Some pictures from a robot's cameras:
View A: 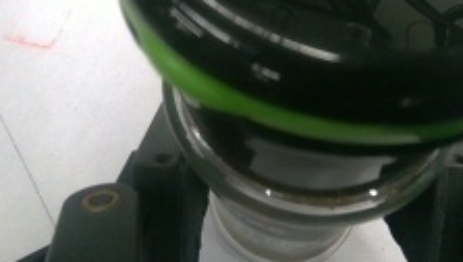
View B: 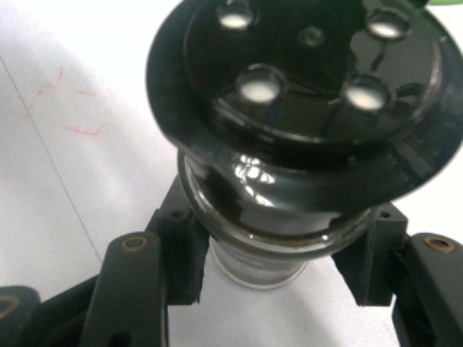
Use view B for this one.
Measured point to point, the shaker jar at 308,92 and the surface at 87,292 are 2 in apart.
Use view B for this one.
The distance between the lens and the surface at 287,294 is 5 in.
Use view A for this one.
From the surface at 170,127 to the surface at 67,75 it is 4 in.
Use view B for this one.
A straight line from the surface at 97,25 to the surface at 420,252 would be 8 in long.
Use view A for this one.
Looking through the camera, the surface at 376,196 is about 3 in away.
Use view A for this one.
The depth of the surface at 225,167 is 3 in.
